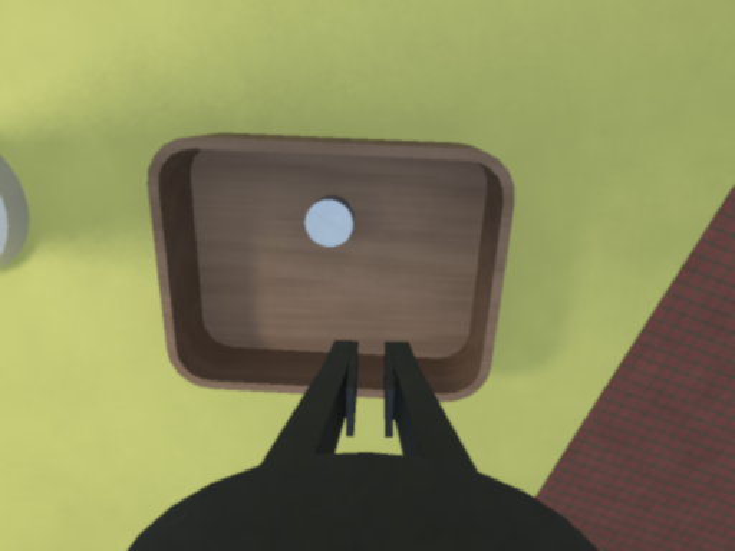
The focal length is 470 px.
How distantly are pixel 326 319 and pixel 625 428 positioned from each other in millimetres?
1002

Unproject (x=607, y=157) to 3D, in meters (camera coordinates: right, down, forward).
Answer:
(0.130, -0.064, 0.256)

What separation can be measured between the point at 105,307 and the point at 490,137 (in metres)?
0.255

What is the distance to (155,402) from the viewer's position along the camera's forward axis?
320 mm

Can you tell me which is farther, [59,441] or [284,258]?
[59,441]

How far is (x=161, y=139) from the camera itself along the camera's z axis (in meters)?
0.262

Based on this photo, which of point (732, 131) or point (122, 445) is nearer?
point (732, 131)

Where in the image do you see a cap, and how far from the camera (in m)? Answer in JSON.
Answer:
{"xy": [330, 221], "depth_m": 0.254}

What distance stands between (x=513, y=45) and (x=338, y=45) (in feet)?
0.293

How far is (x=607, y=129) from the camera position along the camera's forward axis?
0.824ft

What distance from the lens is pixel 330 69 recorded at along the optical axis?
0.247m

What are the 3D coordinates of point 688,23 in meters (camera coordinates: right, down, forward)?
(0.159, -0.125, 0.233)

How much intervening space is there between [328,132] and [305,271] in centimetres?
8.1

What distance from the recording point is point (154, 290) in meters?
0.293

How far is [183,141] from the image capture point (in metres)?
0.220

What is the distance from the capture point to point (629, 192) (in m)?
0.262

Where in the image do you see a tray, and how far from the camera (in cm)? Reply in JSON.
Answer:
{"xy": [309, 294], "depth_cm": 28.6}

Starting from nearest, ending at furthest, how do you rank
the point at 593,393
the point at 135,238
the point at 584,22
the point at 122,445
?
the point at 584,22, the point at 135,238, the point at 593,393, the point at 122,445

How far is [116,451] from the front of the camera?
335mm
